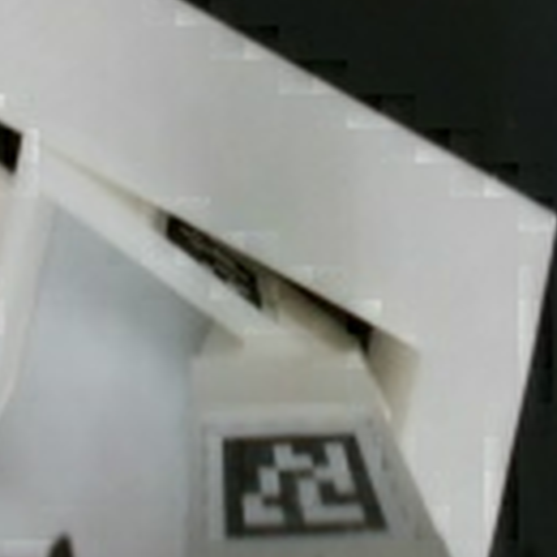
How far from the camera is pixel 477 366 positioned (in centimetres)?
12.3

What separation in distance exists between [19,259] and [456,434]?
3.16 inches

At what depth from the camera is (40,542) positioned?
0.145 m

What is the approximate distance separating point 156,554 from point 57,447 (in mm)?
25

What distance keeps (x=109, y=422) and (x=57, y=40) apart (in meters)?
0.053

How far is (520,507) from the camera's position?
15.8 centimetres

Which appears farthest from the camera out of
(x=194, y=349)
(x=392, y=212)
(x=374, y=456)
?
(x=194, y=349)

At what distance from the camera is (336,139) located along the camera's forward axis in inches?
4.54

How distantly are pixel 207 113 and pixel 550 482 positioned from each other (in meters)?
0.097

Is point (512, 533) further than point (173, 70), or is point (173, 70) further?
point (512, 533)

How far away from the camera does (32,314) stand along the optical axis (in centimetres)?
13.9

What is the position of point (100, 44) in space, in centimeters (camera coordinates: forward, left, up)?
(10.9, 2.9, 2.1)

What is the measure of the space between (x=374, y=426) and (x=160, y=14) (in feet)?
0.165

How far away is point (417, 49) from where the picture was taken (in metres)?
0.144

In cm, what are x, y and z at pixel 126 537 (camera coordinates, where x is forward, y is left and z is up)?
(14.7, 3.3, -3.2)

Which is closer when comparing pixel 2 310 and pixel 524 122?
pixel 2 310

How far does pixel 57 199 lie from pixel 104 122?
1.1 cm

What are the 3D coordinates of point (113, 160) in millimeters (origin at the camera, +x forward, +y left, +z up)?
(112, 28, 11)

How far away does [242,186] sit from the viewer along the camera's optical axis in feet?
0.376

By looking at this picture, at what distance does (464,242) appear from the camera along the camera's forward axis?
0.120m

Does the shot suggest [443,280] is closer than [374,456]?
No

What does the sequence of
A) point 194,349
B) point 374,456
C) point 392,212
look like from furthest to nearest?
point 194,349 > point 392,212 > point 374,456

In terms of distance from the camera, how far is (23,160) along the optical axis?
11.2 centimetres
